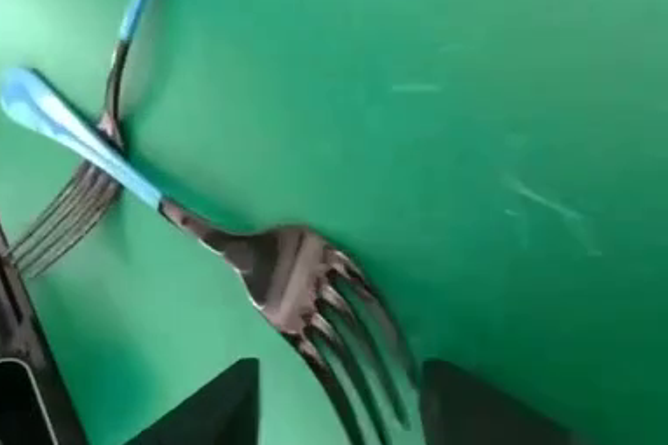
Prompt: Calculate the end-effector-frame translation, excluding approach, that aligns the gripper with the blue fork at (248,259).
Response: left: 21 millimetres; up: 16 millimetres

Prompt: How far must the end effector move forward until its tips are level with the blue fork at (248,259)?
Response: 29 millimetres

